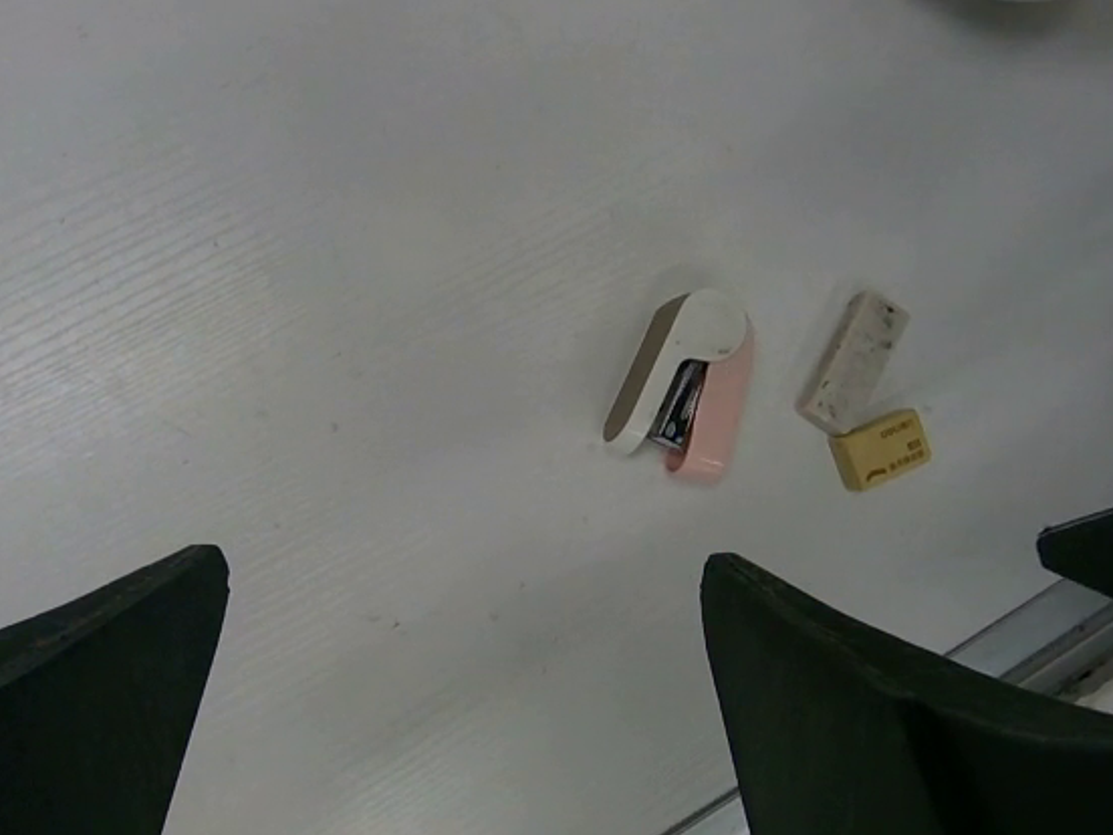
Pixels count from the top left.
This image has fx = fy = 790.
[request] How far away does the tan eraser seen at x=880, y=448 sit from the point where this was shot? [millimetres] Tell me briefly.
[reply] The tan eraser seen at x=880, y=448 sits 298mm from the camera.
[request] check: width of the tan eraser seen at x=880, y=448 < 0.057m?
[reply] Yes.
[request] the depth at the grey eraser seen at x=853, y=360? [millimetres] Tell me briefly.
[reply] The grey eraser seen at x=853, y=360 sits 297mm from the camera.
